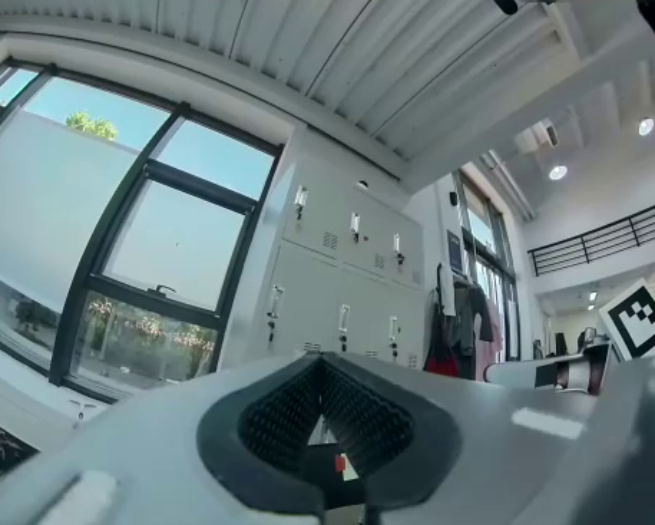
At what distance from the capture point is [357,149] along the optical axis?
70.76 inches

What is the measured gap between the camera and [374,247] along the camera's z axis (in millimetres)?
1027

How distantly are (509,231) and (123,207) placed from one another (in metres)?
7.539

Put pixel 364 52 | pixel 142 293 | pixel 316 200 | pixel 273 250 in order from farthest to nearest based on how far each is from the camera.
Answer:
pixel 364 52 > pixel 142 293 > pixel 316 200 > pixel 273 250

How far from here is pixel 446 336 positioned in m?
1.550

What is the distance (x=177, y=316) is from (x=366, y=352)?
107.7cm

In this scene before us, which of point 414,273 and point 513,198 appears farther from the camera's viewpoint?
point 513,198

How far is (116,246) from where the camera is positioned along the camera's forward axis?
99.2 centimetres

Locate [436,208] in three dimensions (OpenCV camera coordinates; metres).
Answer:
(1.310, -0.628, 2.404)

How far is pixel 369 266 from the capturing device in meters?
0.982

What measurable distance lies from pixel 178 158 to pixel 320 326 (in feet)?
5.129

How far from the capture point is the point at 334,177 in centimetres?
99.1

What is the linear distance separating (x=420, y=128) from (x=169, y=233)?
219.5cm

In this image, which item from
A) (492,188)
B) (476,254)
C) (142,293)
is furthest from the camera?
(492,188)

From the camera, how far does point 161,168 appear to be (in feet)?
3.789

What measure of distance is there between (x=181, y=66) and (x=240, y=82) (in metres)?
0.512

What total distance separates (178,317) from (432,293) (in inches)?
78.77

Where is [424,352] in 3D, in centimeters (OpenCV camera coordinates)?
(75.3, 69.9, 155.9)

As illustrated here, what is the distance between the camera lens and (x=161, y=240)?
3.759 feet

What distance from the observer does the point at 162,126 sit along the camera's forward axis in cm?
117.8

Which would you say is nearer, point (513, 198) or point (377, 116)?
point (377, 116)

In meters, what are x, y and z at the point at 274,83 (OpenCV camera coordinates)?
(-0.418, -1.440, 1.390)

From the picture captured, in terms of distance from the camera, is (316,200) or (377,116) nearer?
(316,200)
